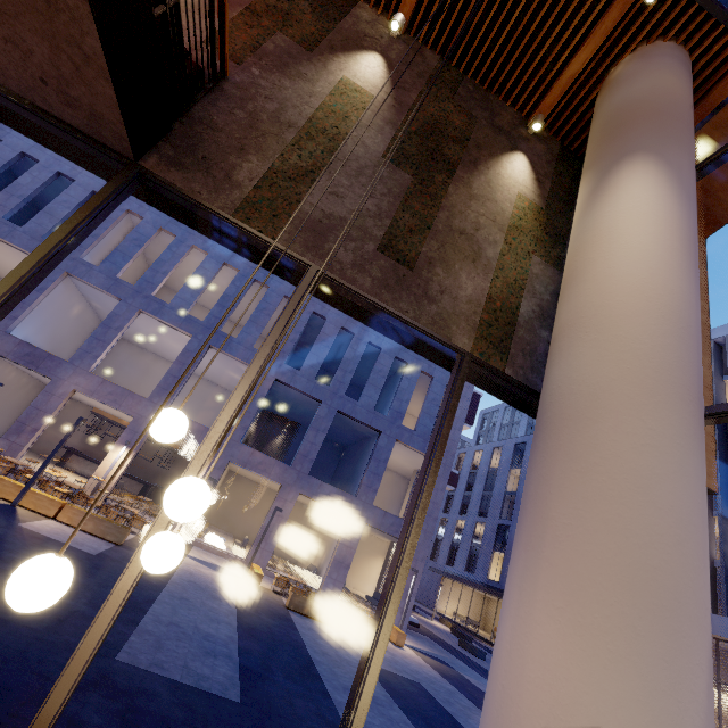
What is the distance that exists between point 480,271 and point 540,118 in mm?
3264

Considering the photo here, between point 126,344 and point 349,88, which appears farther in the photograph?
point 126,344

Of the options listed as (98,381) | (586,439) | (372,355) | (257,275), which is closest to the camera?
(586,439)

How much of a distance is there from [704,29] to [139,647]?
1255 centimetres

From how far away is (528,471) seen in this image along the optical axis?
3102 millimetres

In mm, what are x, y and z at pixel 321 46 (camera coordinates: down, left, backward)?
(-4449, 597, -5094)

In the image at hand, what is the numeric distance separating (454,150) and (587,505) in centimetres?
498

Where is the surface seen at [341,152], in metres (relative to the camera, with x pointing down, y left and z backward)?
(-2.65, 0.28, -4.57)

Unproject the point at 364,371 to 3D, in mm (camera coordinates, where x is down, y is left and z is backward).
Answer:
(561, -43, -27625)

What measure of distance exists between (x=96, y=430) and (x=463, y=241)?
27003mm

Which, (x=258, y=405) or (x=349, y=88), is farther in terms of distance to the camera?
(x=258, y=405)

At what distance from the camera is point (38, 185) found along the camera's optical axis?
64.9ft

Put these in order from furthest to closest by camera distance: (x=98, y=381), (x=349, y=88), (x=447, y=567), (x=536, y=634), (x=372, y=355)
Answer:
(x=447, y=567) → (x=372, y=355) → (x=98, y=381) → (x=349, y=88) → (x=536, y=634)

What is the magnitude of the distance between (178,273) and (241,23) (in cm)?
2387

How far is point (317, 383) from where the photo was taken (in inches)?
843

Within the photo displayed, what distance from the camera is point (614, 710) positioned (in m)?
1.91

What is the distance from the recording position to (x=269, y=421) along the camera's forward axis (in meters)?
27.6

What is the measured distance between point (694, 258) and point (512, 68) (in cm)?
467

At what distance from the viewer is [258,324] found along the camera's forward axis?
70.1 feet

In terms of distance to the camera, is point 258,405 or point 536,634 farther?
point 258,405

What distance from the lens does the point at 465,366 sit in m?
4.14

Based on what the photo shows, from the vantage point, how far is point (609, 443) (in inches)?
103

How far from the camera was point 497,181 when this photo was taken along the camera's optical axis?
214 inches
